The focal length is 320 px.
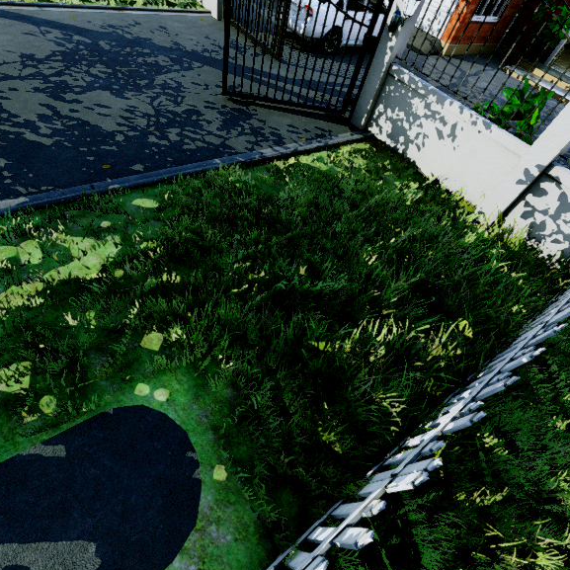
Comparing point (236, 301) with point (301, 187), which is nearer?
point (236, 301)

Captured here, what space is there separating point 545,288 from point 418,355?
2.78 m

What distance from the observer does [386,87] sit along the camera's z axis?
6254 millimetres

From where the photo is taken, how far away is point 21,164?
167 inches

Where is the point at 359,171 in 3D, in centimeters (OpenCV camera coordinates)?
(136, -209, 587)

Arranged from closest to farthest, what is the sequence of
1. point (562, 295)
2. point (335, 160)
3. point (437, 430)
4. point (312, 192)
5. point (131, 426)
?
point (437, 430) < point (131, 426) < point (562, 295) < point (312, 192) < point (335, 160)

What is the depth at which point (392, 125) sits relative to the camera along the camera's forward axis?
644 cm

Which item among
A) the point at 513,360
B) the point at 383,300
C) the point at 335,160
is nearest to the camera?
the point at 513,360

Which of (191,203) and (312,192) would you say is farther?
(312,192)

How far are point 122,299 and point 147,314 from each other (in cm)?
38

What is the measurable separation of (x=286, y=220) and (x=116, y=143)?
3014mm

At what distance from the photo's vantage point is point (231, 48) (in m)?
8.21

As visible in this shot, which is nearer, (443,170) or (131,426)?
(131,426)

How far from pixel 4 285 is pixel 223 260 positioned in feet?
7.31

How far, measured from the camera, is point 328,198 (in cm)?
503

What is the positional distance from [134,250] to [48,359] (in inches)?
55.1

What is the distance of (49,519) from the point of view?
7.05 ft

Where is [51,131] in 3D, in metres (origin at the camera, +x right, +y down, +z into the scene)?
(-3.55, -2.32, 4.77)

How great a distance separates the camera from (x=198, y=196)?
4602 millimetres

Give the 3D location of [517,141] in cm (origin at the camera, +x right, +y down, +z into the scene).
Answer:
(353, -218, 491)

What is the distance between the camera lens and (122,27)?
768 cm

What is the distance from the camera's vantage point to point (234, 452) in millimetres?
2661

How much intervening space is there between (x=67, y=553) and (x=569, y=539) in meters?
3.72
